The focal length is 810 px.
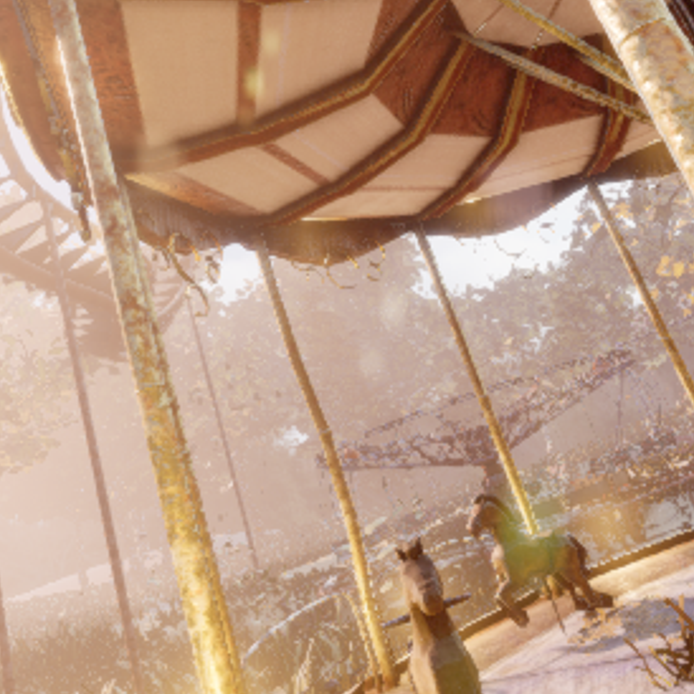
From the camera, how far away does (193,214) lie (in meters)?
6.11

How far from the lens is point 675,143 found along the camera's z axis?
123 cm

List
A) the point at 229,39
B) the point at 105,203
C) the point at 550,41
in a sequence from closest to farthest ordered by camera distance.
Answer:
the point at 105,203 → the point at 229,39 → the point at 550,41

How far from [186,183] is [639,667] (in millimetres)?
3825

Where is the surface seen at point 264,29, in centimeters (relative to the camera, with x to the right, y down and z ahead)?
(-41, -158, 375)

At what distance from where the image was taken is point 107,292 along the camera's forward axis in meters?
19.7

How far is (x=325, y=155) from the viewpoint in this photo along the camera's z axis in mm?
5502

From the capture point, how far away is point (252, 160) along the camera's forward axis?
524 cm

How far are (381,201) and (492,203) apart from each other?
1845 mm

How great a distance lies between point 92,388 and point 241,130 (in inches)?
2949

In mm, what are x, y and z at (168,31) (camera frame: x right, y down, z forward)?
(-853, -1502, 3586)

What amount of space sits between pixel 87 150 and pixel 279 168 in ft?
9.19

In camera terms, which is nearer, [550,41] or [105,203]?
[105,203]

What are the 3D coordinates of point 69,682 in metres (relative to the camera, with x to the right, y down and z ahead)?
(-7.36, 8.41, 23.25)

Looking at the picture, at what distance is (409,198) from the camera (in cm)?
701

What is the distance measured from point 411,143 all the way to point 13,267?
11986 millimetres

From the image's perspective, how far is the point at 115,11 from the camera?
11.0ft

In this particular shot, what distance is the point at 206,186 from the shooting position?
5.46 metres

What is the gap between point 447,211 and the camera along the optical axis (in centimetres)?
754

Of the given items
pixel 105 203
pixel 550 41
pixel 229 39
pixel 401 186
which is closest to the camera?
pixel 105 203

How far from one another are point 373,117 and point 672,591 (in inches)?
162

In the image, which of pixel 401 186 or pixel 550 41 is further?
pixel 401 186
